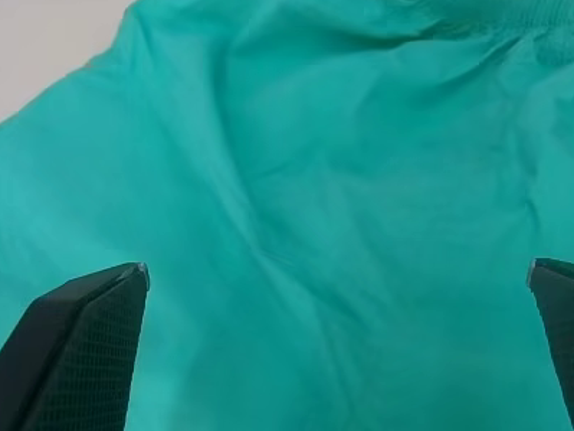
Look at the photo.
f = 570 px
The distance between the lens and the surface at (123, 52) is twenty-nine centimetres.
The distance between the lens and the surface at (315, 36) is twenty-six centimetres.
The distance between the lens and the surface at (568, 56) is twenty-two centimetres.
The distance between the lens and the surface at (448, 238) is nineteen centimetres.
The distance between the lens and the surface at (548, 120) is twenty centimetres.
